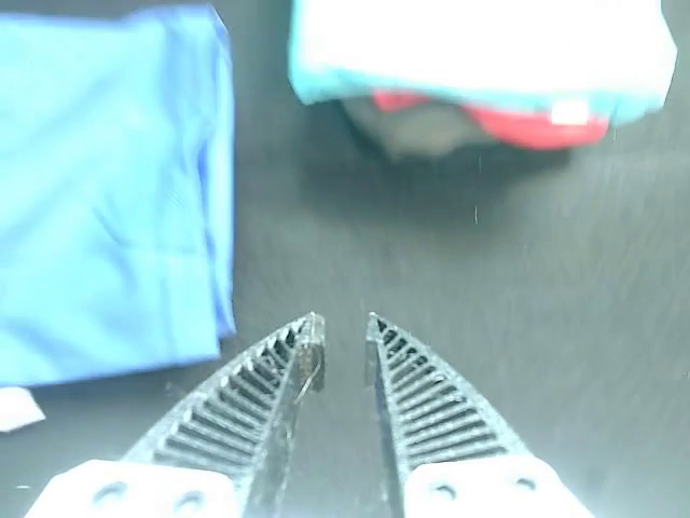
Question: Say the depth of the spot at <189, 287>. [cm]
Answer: 21.7

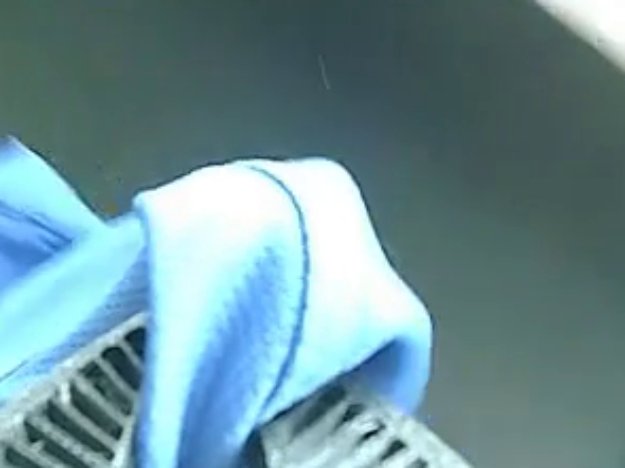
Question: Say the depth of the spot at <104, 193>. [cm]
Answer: 39.7

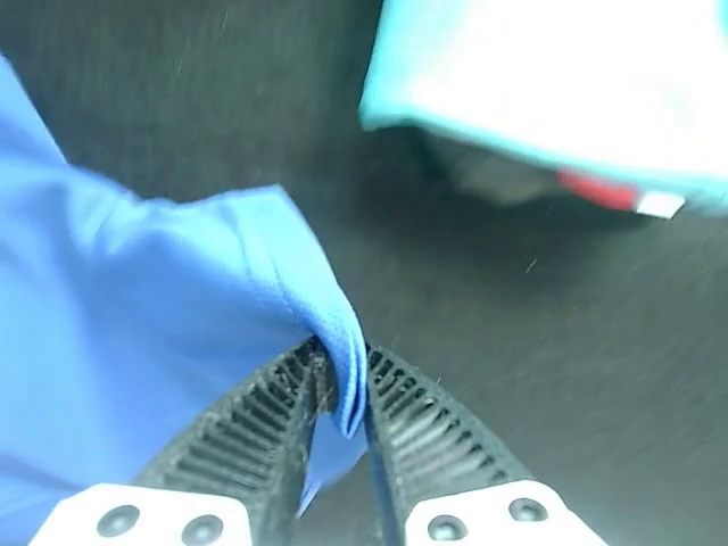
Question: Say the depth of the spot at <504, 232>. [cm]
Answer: 25.3

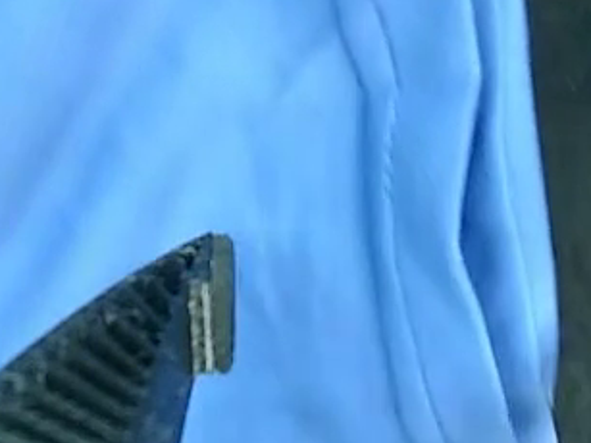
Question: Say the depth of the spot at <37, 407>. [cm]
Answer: 9.5

